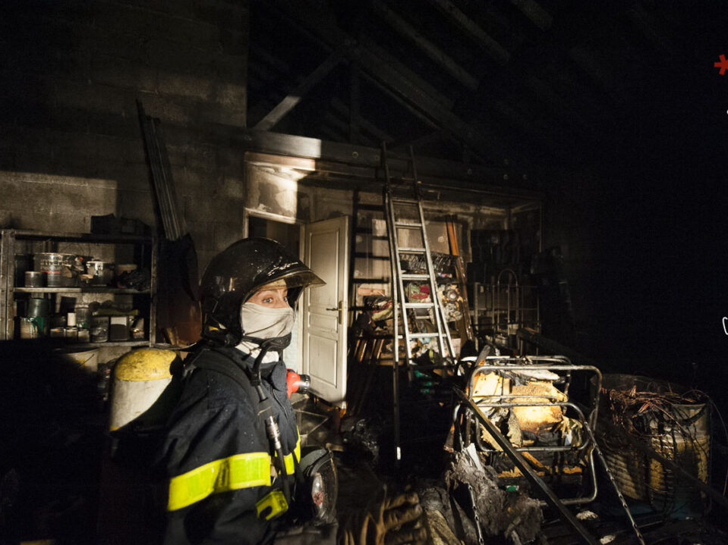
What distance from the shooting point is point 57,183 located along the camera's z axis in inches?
150

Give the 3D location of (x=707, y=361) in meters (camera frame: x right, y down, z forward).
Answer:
(3.80, 0.99, 3.83)

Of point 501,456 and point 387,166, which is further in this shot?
point 387,166

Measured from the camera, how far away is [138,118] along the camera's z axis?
405cm

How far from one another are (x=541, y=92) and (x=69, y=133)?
5.73 m

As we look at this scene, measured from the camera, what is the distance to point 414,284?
19.7 ft

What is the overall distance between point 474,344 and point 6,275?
15.4ft

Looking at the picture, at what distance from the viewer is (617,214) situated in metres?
4.98

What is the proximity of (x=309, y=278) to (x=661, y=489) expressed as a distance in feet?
10.6

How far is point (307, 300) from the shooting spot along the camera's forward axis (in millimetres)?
5591

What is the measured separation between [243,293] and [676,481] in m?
3.52

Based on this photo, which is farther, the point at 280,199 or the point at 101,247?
the point at 280,199

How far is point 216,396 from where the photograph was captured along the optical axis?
1378 mm

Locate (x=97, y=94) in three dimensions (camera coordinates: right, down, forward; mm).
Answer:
(-2877, -1929, 3929)

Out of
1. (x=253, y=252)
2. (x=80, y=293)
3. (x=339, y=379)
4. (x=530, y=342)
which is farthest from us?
(x=530, y=342)

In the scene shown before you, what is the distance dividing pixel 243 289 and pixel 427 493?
1916 millimetres

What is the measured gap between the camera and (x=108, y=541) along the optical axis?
153 cm

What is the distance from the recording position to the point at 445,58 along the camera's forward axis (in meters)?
4.97

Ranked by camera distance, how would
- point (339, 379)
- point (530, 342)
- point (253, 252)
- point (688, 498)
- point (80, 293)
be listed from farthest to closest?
point (530, 342), point (339, 379), point (80, 293), point (688, 498), point (253, 252)

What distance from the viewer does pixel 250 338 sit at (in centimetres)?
172

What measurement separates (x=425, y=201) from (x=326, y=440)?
430 centimetres

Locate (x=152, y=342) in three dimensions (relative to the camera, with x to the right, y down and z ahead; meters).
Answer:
(-2.12, 0.70, 3.64)

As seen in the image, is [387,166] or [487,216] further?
[487,216]
